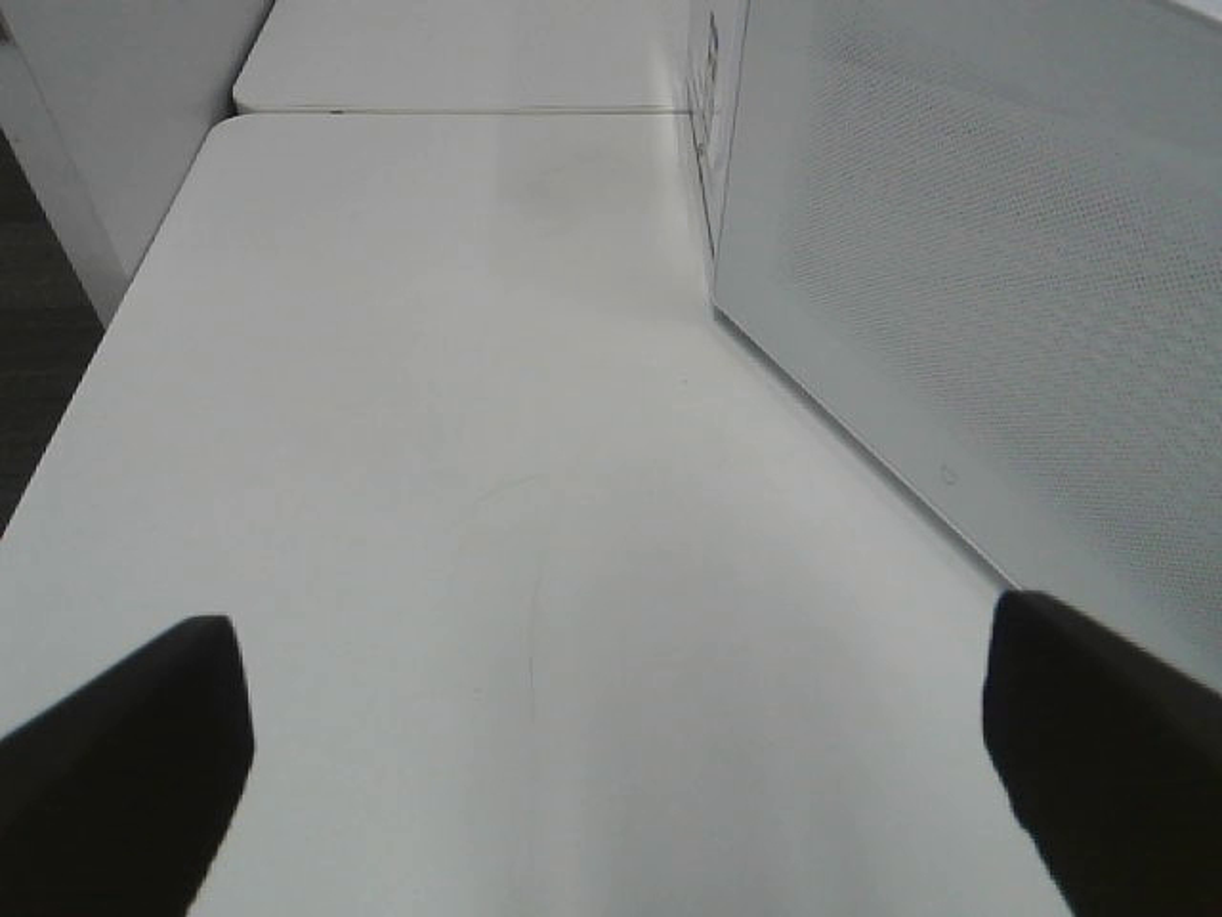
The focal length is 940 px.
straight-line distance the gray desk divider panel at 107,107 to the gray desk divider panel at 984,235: 49.5 centimetres
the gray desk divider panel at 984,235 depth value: 36.3 centimetres
